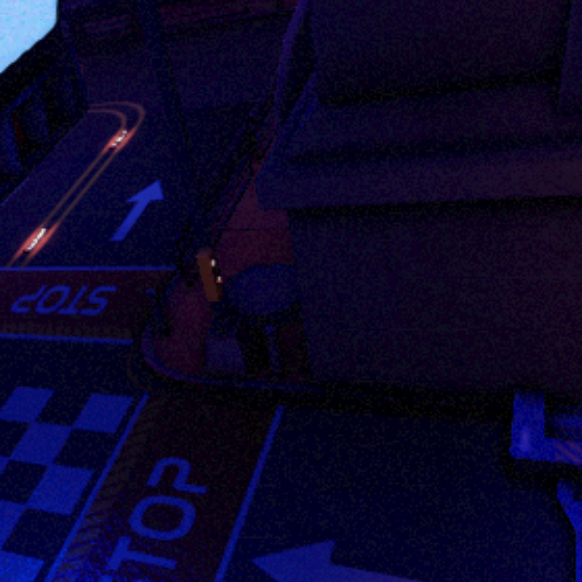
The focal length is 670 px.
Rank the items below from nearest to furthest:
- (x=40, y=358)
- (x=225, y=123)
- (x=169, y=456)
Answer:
1. (x=169, y=456)
2. (x=40, y=358)
3. (x=225, y=123)

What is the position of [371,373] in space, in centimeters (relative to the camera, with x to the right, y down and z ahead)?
(119, 137, 1099)

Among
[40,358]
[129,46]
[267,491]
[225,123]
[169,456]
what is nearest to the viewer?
[267,491]

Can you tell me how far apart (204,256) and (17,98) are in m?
4.92

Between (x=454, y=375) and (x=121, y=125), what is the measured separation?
53.3ft

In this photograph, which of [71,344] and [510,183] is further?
[71,344]

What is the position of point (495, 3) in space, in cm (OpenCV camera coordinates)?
(195, -281, 814)

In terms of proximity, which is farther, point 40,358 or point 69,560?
point 40,358

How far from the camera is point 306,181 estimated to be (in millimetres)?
8927

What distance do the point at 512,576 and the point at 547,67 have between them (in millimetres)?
5842

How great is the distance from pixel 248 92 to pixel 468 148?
51.1 feet

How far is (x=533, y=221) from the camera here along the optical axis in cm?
897

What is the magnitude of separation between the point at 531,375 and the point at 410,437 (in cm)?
184

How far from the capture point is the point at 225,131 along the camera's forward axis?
68.7ft

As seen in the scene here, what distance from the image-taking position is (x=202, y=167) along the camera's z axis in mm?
19348

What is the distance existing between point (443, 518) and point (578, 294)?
331 cm

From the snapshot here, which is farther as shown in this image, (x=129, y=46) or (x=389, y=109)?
(x=129, y=46)

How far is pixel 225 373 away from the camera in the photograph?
39.1ft

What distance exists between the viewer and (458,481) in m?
9.81

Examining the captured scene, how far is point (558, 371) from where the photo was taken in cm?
1019

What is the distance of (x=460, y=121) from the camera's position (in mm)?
8650

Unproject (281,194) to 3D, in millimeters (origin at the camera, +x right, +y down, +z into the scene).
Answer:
(-204, -1163, 9107)

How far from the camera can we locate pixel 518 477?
973cm
